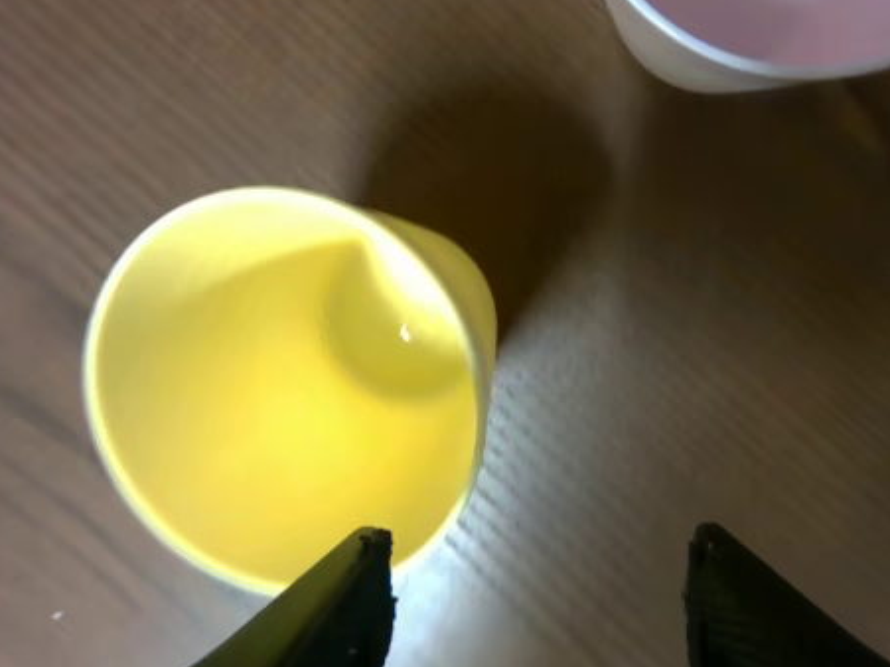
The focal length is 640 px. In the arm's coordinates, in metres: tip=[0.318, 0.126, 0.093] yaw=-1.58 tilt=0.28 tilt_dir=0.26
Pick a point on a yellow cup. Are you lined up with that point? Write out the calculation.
Yellow cup: pixel (293, 334)
Where the gripper would land: (546, 381)
Offset right in the picture ≈ -0.068 m
Offset up in the picture ≈ 0.017 m
Picture right, in the arm's axes = (cos(yaw), sin(yaw)) = (cos(-1.58), sin(-1.58)) = (-0.009, -1.000)
Picture up, in the arm's axes = (-sin(yaw), cos(yaw)) = (1.000, -0.009)
Move = offset right * picture right + offset up * picture up = -0.068 * (-0.009, -1.000) + 0.017 * (1.000, -0.009) = (0.018, 0.068) m
Target = tip + move = (0.318, 0.126) + (0.018, 0.068) = (0.336, 0.194) m
Distance to move = sqrt(0.018^2 + 0.068^2) = 0.070 m
Lined up (within 0.02 m)? 0.070 >= 0.02, so no
